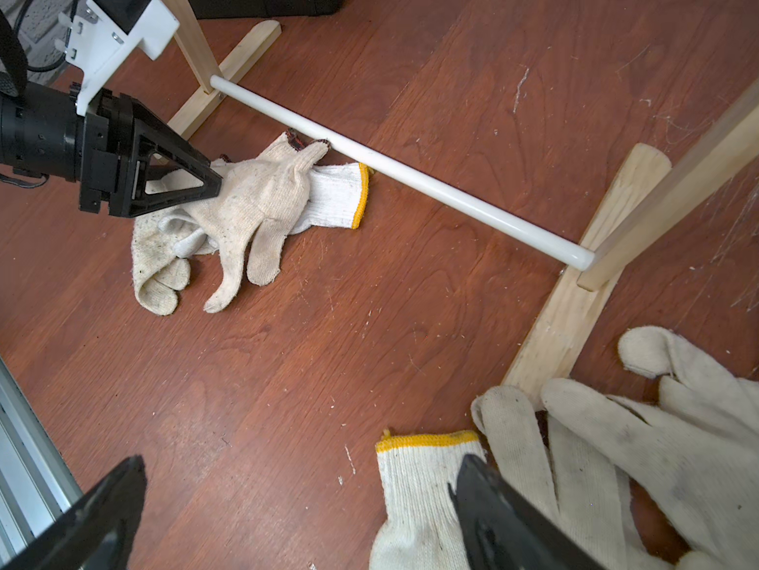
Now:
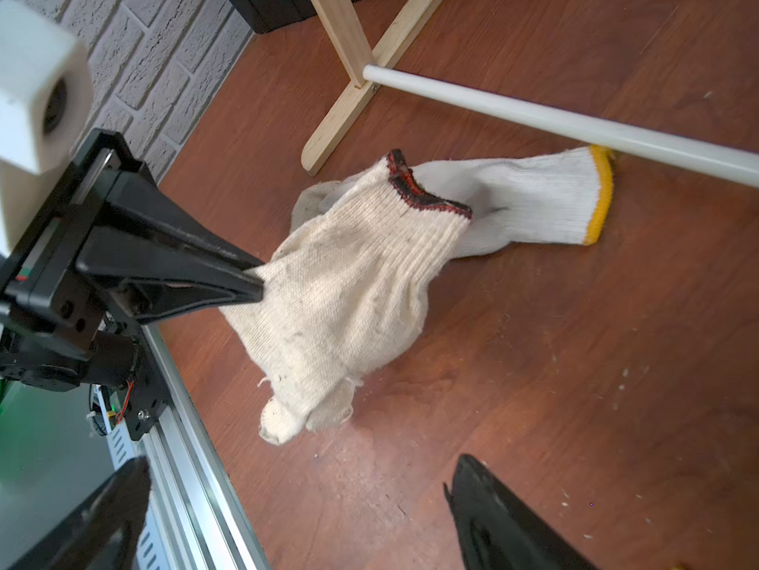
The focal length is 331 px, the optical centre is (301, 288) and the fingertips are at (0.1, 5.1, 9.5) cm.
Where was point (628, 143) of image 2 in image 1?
[379, 165]
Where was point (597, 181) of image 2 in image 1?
[360, 185]
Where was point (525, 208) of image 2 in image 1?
[320, 201]
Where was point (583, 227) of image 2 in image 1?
[351, 216]
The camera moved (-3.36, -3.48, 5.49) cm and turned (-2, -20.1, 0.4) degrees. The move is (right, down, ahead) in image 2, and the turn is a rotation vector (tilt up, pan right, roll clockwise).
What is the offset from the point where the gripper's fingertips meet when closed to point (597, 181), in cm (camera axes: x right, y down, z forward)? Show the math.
Same point in image 1: (360, 185)
Lens distortion: small
Corrected for the turn = (360, 185) rotated by (2, 20.1, -0.4) degrees = (495, 156)
Shift in x = 495 - 597 = -102 px
Pixels from centre = 495 - 301 = 194 px
Depth = (focal length * move right - pixels from centre * move ahead) / shift = (331 * (-3.36) - 194 * 5.49) / (-102) = (-1112.16 - 1065.06) / (-102) = -2177.22 / (-102) = 21.3 cm
Right of the camera: about 19.1 cm
Down from the camera: about -6.5 cm
Offset = (right, down, depth) - fingertips = (19.1, -6.5, 21.3) - (0.1, 5.1, 9.5) = (19.0, -11.6, 11.8) cm
Between the fingers? no
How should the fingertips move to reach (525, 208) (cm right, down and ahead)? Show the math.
Same point in image 1: (320, 201)
Lens distortion: small
Corrected for the turn = (320, 201) rotated by (2, 20.1, -0.4) degrees = (444, 180)
Shift in x = 444 - 525 = -81 px
Pixels from centre = 444 - 301 = 143 px
Depth = (focal length * move right - pixels from centre * move ahead) / shift = (331 * (-3.36) - 143 * 5.49) / (-81) = (-1112.16 - 785.07) / (-81) = -1897.23 / (-81) = 23.4 cm
Right of the camera: about 15.9 cm
Down from the camera: about -5.3 cm
Offset = (right, down, depth) - fingertips = (15.9, -5.3, 23.4) - (0.1, 5.1, 9.5) = (15.8, -10.4, 13.9) cm
Between the fingers? no
